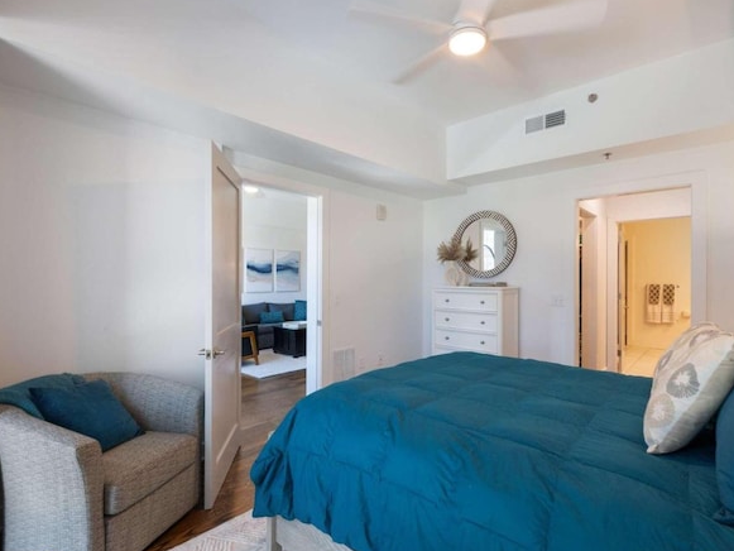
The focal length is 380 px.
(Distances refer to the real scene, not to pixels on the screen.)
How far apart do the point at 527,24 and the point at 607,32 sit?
841 mm

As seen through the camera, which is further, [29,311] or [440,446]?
[29,311]

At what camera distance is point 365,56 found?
2.75 metres

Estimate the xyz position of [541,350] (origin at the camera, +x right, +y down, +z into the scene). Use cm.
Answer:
(175, 76, 379)

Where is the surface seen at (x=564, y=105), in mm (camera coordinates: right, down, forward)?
(1662, -1427, 3197)

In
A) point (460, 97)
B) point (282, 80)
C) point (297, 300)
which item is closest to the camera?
point (282, 80)

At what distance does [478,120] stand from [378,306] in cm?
217

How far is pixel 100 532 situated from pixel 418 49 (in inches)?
126

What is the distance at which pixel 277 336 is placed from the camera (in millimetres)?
6484

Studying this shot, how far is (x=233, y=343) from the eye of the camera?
2854 millimetres

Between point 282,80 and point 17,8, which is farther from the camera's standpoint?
point 282,80

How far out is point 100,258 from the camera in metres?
2.38

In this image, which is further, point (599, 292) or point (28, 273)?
point (599, 292)

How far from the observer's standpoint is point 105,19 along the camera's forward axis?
6.36 feet

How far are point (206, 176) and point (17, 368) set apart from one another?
1432mm

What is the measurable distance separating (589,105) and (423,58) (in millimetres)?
1621

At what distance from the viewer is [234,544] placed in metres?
1.88

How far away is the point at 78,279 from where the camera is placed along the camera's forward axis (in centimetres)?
230

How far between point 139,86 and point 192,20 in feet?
1.65

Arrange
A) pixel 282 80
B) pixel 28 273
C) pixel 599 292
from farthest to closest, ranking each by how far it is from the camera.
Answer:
pixel 599 292, pixel 282 80, pixel 28 273

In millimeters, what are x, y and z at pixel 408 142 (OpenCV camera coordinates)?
(394, -1241, 3580)

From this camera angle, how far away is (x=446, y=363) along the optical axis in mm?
2198

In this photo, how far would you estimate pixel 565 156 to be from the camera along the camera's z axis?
3.22 m
